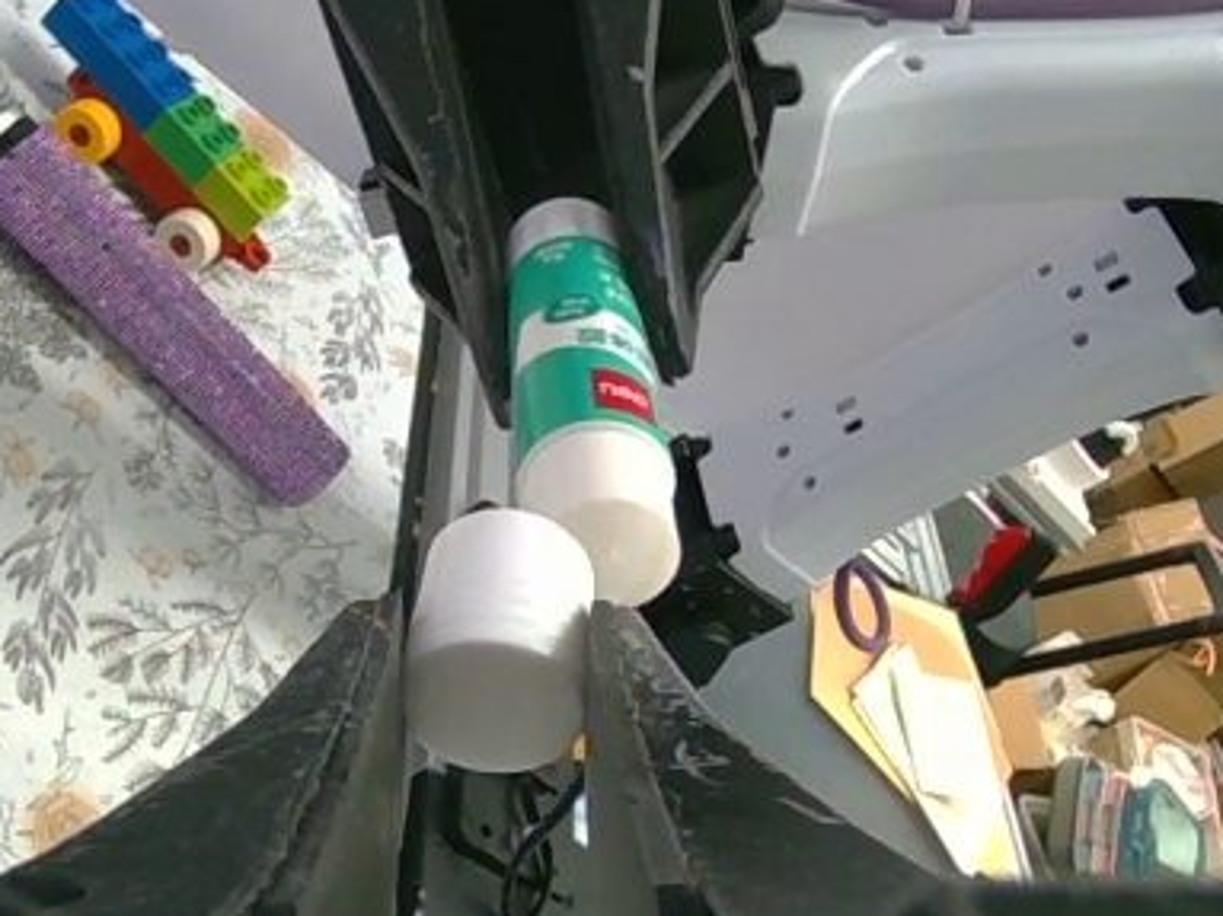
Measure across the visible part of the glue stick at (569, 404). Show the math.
Real size ≈ 1.8 cm
Edge pixels: (511, 409), (654, 397)
Size in the image = √((654 − 511)² + (409 − 397)²) = 144 px
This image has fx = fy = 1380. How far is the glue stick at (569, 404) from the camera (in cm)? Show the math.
Distance = focal length × real size ÷ size in the image = 1380 × 1.8 ÷ 144 = 17.2 cm
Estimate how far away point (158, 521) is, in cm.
53.5
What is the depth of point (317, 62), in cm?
76.3
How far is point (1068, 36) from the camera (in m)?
0.38
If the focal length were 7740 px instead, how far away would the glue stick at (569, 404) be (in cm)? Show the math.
Distance = focal length × real size ÷ size in the image = 7740 × 1.8 ÷ 144 = 96.8 cm
